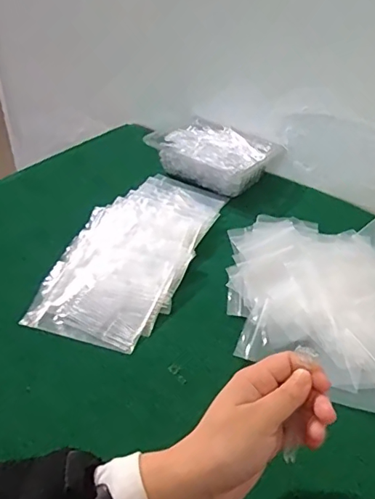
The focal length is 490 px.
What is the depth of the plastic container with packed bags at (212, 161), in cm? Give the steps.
Opposite edges: (144, 137), (261, 176)
True span ≈ 18.8 cm
Apparent span = sqrt((261 - 144)^2 + (176 - 137)^2) = 123 px
Distance from the camera = focal length * true span / apparent span = 490 * 18.8 / 123 = 74.9 cm
